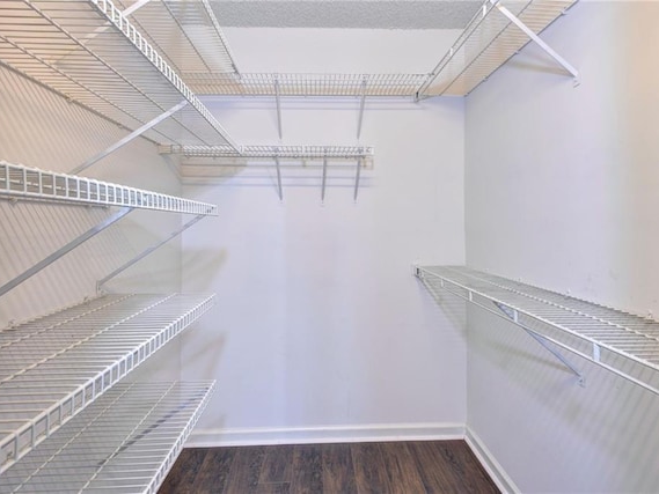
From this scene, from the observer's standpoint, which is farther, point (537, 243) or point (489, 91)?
point (489, 91)

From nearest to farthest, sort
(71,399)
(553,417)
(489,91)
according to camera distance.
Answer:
1. (71,399)
2. (553,417)
3. (489,91)

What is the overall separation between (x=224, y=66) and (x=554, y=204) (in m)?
1.69

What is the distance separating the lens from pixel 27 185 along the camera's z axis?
0.46m

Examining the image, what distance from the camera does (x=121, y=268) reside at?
3.92 ft

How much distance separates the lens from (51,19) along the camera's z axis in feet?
2.19

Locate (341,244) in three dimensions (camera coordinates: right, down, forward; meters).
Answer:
(0.06, -0.01, 1.86)

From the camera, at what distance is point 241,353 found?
1838 millimetres

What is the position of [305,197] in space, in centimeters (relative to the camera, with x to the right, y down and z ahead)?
(-14, -28, 184)

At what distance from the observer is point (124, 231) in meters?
1.30

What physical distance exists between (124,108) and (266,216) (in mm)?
834

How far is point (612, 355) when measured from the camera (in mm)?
968

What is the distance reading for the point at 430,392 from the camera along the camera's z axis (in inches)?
74.4

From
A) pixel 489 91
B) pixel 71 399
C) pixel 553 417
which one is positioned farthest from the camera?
pixel 489 91

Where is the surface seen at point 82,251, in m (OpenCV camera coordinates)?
(-0.81, 0.01, 1.08)

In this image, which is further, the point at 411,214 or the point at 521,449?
the point at 411,214

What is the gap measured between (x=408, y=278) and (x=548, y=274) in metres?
0.74

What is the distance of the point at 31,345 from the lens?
2.44 feet

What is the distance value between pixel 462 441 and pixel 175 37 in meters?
2.57

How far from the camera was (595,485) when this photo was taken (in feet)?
3.37

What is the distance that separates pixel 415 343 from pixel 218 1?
1998mm

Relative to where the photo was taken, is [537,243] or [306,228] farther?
[306,228]

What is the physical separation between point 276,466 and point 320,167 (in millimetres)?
1552
